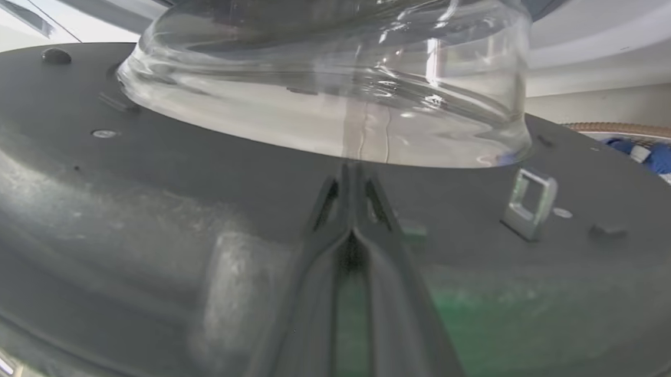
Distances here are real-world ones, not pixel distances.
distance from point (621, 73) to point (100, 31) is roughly 22 inches
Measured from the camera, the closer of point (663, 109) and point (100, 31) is point (100, 31).
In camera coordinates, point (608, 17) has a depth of 11 inches.
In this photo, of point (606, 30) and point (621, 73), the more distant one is point (621, 73).
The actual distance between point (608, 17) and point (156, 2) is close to 15 inches.
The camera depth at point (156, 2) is 13 inches.
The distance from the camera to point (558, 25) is 12 inches.
